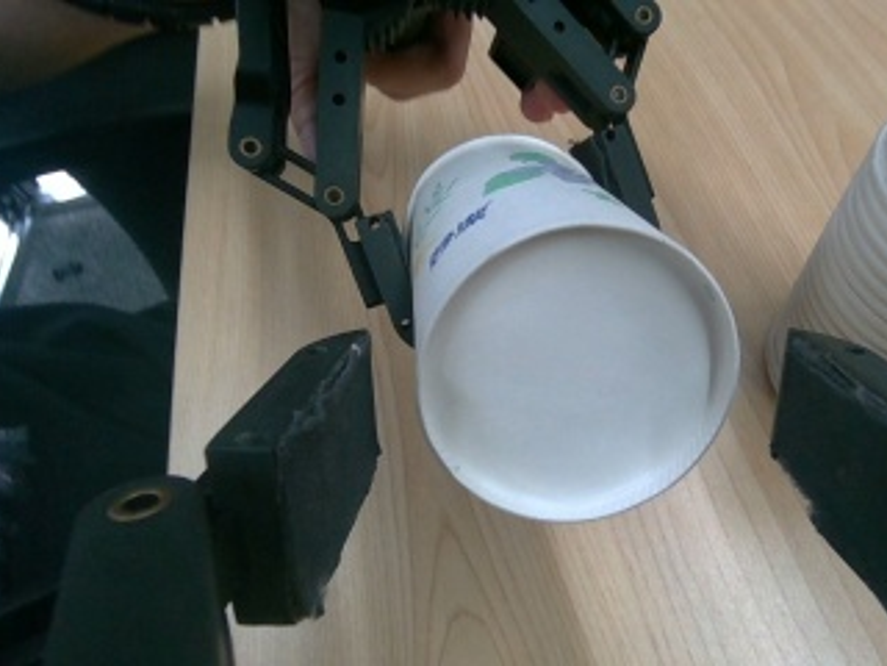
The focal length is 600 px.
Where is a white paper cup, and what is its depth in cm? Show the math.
Position in the image: (575, 326)
Edge pixels: (418, 335), (731, 316)
Span in the image = √((731 - 418)² + (335 - 316)²) = 314 px
Real span ≈ 5.1 cm
Distance from the camera = focal length · real span / span in the image = 600 · 5.1 / 314 = 9.7 cm
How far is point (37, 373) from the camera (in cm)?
30.3
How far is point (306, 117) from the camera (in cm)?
16.0
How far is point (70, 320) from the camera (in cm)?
33.7
